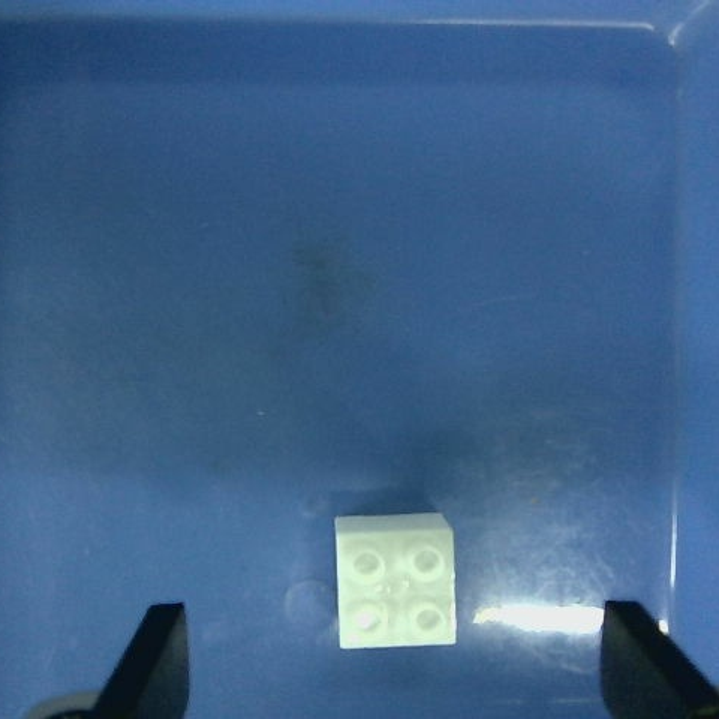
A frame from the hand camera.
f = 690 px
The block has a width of 0.03 m.
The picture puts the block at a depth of 0.20 m.
